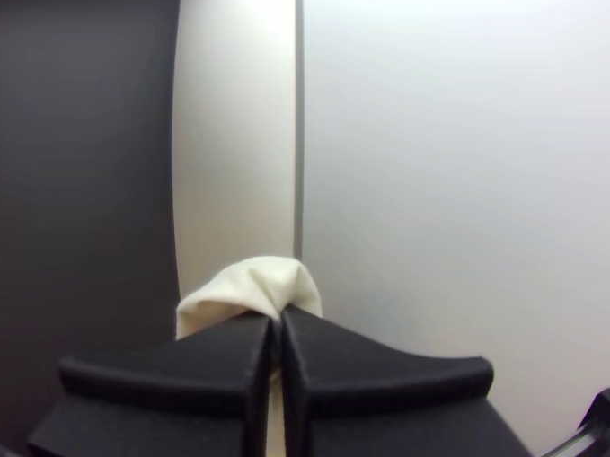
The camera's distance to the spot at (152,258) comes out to 103.4 centimetres.
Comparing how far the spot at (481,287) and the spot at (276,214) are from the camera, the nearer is the spot at (481,287).
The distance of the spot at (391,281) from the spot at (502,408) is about 39.6 centimetres.
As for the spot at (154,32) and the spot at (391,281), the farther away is the spot at (154,32).
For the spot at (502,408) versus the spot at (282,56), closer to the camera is the spot at (502,408).
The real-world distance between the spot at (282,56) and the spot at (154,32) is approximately 54.8 centimetres.
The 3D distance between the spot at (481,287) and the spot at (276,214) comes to 51.4 centimetres.
